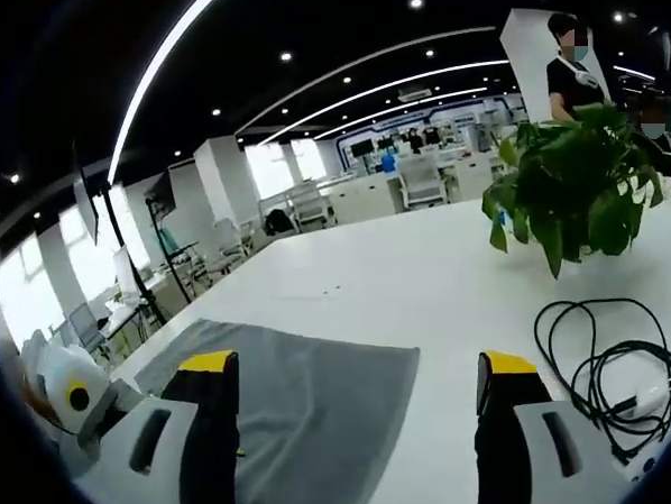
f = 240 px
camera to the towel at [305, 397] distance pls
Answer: 30.4 centimetres
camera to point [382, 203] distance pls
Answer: 275.3 centimetres
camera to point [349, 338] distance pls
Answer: 40.5 centimetres
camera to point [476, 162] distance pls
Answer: 209.5 centimetres
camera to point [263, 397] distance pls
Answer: 32.3 centimetres
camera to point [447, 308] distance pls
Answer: 38.0 centimetres
